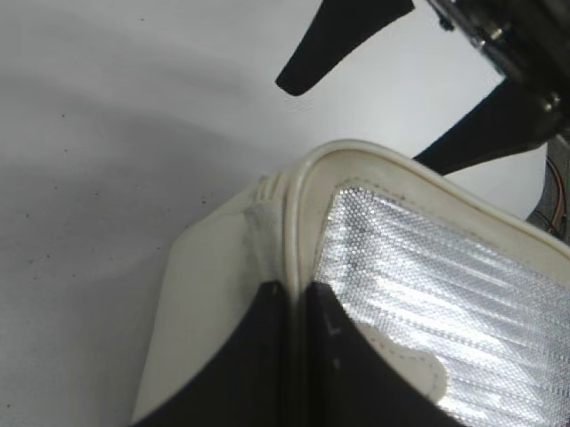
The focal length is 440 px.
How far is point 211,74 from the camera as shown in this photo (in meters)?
0.28

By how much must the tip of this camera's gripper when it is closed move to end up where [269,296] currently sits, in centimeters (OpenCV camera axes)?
(-0.6, -0.8, -1.4)

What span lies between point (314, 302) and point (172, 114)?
200 millimetres

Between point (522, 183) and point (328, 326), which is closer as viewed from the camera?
point (328, 326)

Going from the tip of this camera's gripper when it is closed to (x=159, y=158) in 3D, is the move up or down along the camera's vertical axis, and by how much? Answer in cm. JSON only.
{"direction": "up", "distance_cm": 5.6}

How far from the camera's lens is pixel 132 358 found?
0.801ft

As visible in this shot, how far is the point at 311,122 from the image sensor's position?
0.30m

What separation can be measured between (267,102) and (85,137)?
0.12 meters

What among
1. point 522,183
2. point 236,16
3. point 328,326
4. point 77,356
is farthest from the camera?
point 522,183

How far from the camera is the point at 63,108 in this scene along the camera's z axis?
25.4cm

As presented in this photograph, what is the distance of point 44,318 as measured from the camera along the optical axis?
234mm

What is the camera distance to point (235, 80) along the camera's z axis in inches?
11.41

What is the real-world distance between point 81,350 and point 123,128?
0.13m

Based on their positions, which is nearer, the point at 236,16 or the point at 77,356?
the point at 77,356

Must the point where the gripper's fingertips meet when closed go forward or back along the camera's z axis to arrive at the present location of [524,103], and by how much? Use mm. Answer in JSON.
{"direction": "forward", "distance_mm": 46}

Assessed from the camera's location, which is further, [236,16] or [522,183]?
[522,183]

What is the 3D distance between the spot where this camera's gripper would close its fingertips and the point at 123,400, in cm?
16.8

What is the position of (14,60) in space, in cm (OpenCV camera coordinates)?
(-15.2, -7.8, 24.9)

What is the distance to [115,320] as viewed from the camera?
24.4 centimetres

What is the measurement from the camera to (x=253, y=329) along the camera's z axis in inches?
3.61

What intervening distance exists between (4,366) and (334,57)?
0.22 m

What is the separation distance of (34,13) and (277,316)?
253 mm

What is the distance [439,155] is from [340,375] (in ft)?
0.44

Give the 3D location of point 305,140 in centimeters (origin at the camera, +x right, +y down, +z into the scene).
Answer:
(1.4, -4.0, 29.9)

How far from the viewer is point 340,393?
0.07 meters

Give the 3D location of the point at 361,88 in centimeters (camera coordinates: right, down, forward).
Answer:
(5.6, -8.1, 32.0)

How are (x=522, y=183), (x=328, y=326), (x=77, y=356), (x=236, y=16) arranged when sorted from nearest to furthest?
(x=328, y=326)
(x=77, y=356)
(x=236, y=16)
(x=522, y=183)
